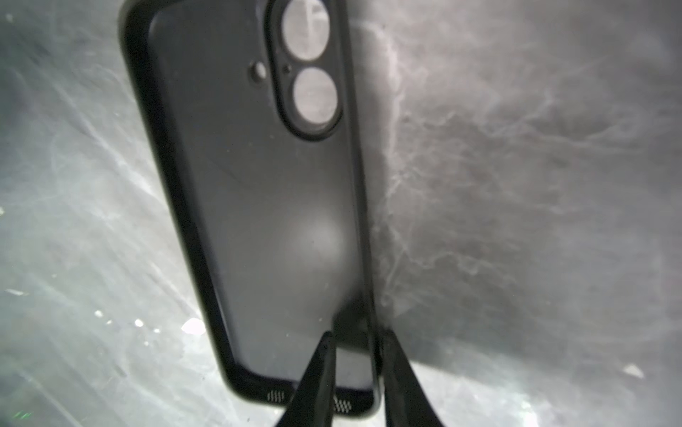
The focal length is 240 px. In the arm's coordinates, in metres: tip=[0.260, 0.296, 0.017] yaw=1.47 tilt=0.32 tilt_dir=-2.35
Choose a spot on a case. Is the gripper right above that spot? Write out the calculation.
Case: pixel (258, 207)
Spot straight below the gripper: (353, 343)
Gap right in the image ≈ -0.037 m
Gap up in the image ≈ 0.050 m
Image right, in the arm's axes = (cos(yaw), sin(yaw)) = (cos(1.47), sin(1.47)) = (0.101, 0.995)
Image up, in the arm's axes = (-sin(yaw), cos(yaw)) = (-0.995, 0.101)
Move = gap right × image right + gap up × image up = -0.037 × (0.101, 0.995) + 0.050 × (-0.995, 0.101) = (-0.053, -0.032) m
Goal = tip + move = (0.260, 0.296) + (-0.053, -0.032) = (0.207, 0.264) m
Length of the move = √((-0.053)² + (-0.032)²) = 0.062 m
Lined up (within 0.02 m)? 0.062 ≥ 0.02, so no
